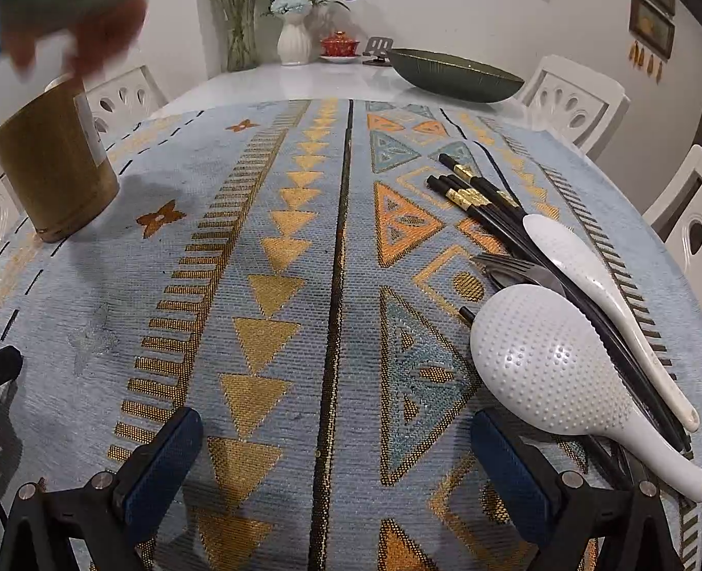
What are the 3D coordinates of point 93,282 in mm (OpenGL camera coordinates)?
(-157, 7, -148)

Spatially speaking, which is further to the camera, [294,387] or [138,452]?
[294,387]

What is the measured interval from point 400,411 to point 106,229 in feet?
0.766

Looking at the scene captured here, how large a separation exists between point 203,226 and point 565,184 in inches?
12.68

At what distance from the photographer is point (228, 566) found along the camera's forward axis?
0.216ft

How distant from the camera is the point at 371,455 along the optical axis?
97 mm

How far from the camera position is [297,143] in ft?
0.857

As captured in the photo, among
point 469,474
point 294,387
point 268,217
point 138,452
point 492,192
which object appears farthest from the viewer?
point 492,192

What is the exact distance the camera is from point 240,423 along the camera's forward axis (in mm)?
102

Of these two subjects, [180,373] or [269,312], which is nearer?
[180,373]

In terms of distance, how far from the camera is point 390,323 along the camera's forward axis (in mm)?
136

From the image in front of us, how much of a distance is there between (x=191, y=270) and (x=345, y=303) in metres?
0.085

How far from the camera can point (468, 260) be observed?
0.166 meters

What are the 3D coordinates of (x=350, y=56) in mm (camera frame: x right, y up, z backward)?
(10, 650, -723)

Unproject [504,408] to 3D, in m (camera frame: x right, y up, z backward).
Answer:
(0.062, -0.047, -0.109)

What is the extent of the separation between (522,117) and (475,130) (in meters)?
0.241

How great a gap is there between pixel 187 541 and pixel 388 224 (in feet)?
0.599

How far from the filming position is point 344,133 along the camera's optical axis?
27.8 centimetres

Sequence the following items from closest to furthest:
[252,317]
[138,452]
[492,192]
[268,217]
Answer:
[138,452] → [252,317] → [268,217] → [492,192]

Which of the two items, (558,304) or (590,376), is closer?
(590,376)

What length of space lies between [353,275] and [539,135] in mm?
443

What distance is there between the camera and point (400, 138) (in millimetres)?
275

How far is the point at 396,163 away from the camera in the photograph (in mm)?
239
